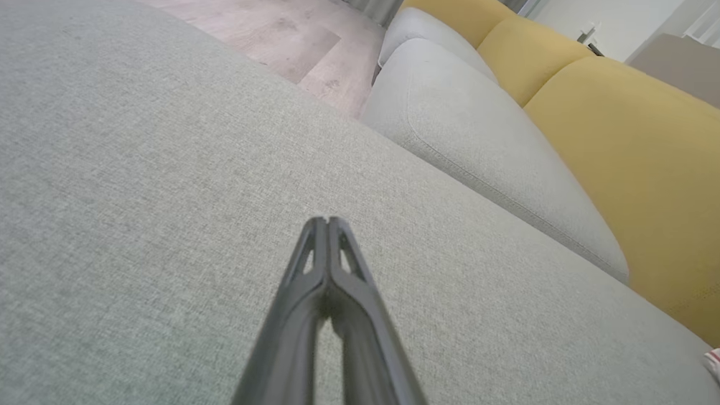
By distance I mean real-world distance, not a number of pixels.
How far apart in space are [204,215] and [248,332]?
0.213ft

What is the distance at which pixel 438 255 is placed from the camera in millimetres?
259

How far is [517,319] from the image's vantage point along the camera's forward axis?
0.836 ft

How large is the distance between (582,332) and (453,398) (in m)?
0.172

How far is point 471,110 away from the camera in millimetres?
781

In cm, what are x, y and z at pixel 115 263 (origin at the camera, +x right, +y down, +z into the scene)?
(-10.1, 2.5, 13.5)

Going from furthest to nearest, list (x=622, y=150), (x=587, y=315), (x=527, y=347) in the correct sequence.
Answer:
1. (x=622, y=150)
2. (x=587, y=315)
3. (x=527, y=347)

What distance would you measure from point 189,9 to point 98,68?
133.3cm

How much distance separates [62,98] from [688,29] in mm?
2128

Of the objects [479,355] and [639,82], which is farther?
[639,82]

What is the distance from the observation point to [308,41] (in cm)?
176.4

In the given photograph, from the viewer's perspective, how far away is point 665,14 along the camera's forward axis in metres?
1.548

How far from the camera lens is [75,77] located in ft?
0.646

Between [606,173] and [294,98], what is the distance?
0.957 metres

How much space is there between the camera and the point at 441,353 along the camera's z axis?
19.7 cm

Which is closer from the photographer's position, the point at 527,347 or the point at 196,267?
the point at 196,267

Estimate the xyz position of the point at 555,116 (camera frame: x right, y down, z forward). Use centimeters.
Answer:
(70.5, -31.1, 132.6)

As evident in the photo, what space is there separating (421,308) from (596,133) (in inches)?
45.03

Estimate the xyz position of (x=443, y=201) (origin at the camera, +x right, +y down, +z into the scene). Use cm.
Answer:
(7.7, -0.1, 33.9)

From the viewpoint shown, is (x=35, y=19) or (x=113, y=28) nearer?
(x=35, y=19)

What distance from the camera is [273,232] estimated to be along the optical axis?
0.191 metres

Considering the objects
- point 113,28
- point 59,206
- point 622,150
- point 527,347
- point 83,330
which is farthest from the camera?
point 622,150

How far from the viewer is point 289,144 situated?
0.865 ft
